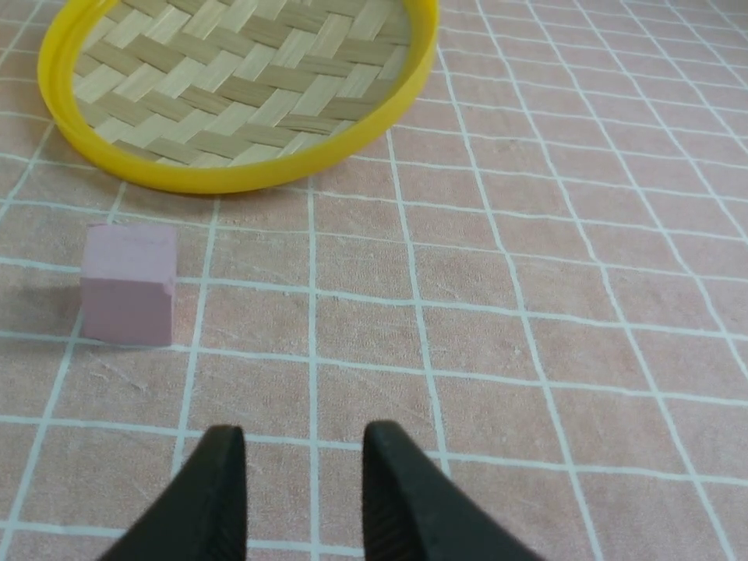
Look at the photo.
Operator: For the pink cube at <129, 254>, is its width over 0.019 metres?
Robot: yes
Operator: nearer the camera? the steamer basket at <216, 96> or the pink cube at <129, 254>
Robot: the pink cube
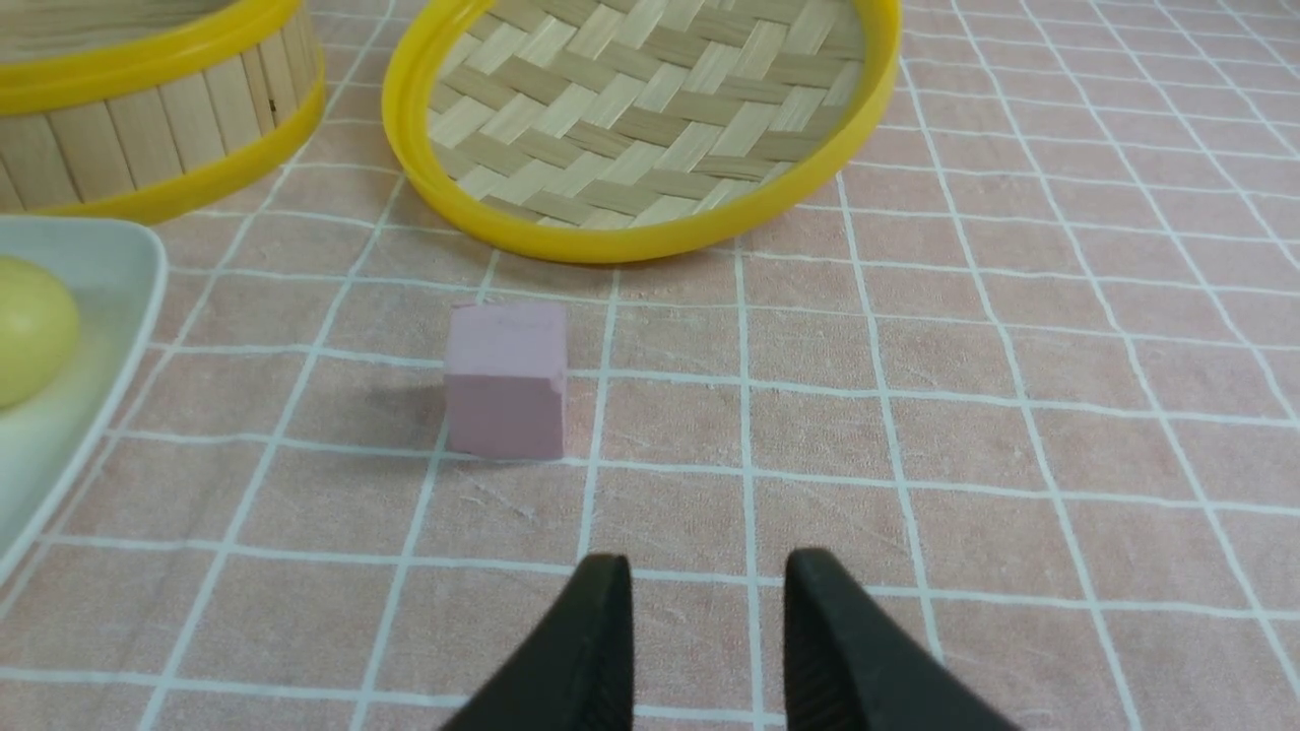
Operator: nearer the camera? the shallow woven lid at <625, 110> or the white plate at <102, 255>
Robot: the white plate
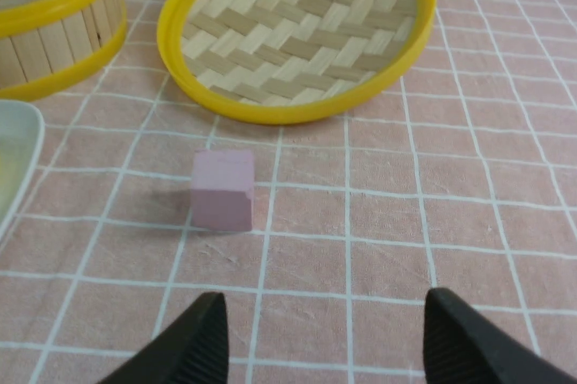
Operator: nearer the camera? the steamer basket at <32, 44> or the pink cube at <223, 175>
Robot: the pink cube
